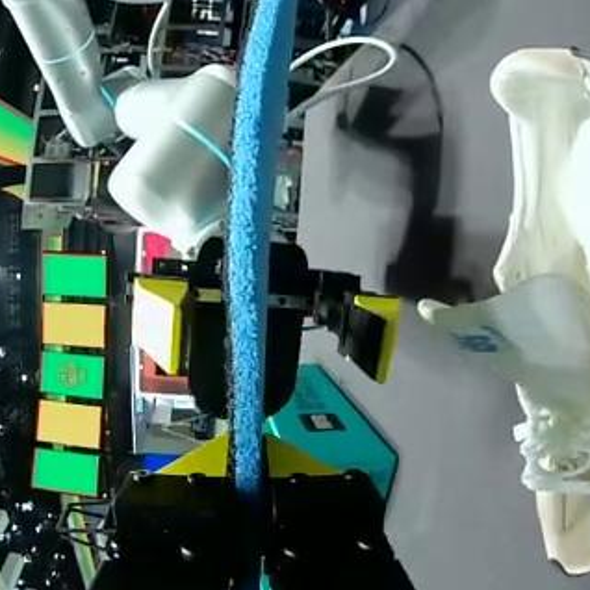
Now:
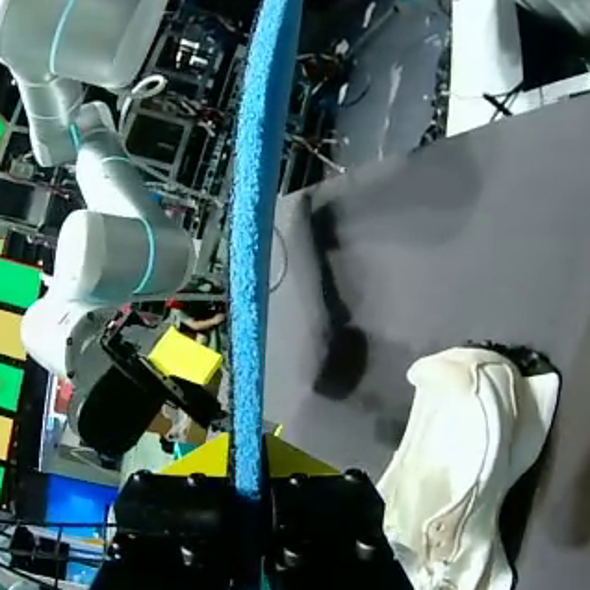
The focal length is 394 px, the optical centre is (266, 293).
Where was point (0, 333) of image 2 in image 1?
[75, 325]
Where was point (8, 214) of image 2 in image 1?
[52, 195]
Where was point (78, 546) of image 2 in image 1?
hidden
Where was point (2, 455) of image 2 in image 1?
[95, 444]
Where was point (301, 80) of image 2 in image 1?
[319, 10]
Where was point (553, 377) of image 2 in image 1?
out of view
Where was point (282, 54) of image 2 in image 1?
moved
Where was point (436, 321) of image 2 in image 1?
hidden
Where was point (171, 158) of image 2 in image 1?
hidden
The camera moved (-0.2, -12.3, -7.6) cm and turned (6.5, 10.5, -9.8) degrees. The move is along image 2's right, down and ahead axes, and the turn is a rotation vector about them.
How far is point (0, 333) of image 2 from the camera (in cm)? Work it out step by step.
Same point in image 1: (75, 325)
Lens distortion: too large to triangulate
Depth: about 613.2 cm
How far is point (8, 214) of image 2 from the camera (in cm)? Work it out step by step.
Same point in image 1: (52, 195)
Lens distortion: too large to triangulate
Depth: about 197.1 cm
